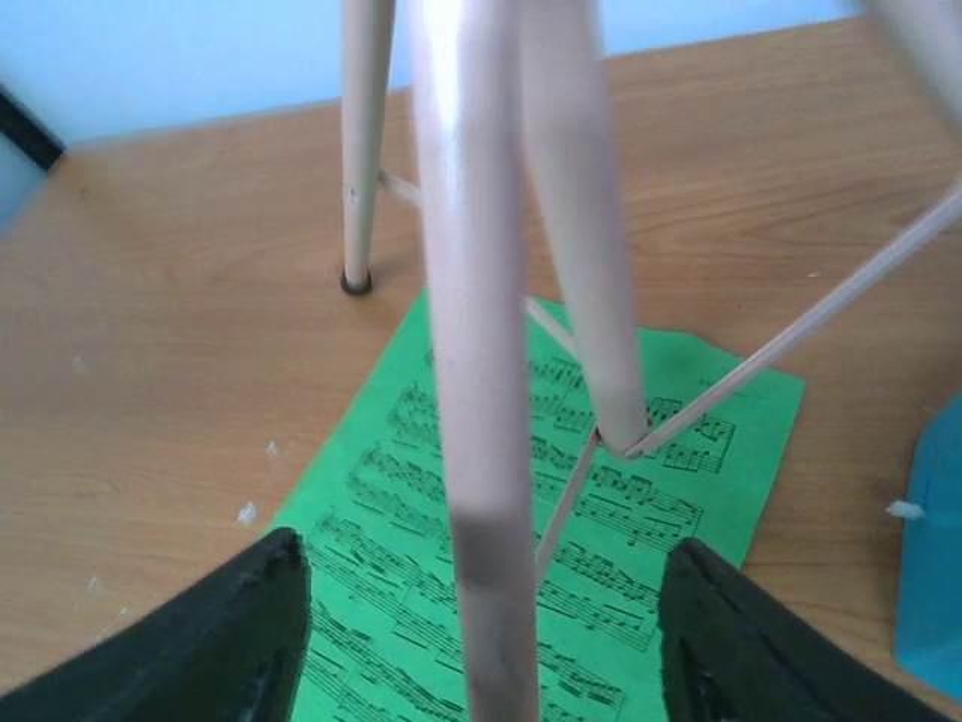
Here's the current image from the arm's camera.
Question: What is the vector from the point where the gripper's fingertips close together to the green page? Camera axes: x right, y down, z forward. Unit: cm.
Answer: (-5.7, 4.5, 20.0)

